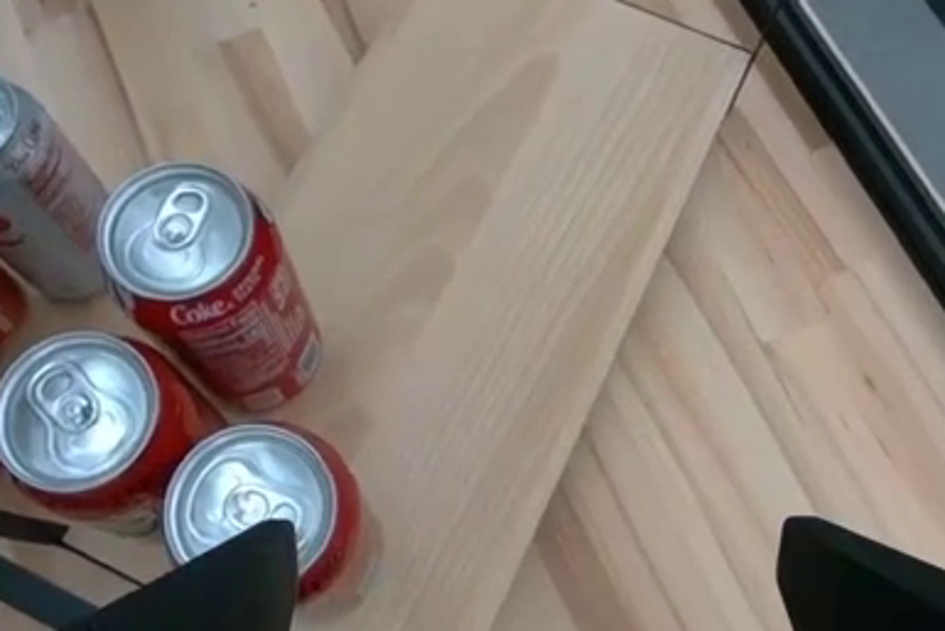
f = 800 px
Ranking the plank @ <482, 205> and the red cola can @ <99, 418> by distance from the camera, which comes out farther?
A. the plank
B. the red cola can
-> A
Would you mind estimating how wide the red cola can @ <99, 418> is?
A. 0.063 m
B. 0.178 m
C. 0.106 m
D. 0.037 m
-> A
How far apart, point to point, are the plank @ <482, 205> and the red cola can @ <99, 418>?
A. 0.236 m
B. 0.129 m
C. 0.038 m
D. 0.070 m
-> A
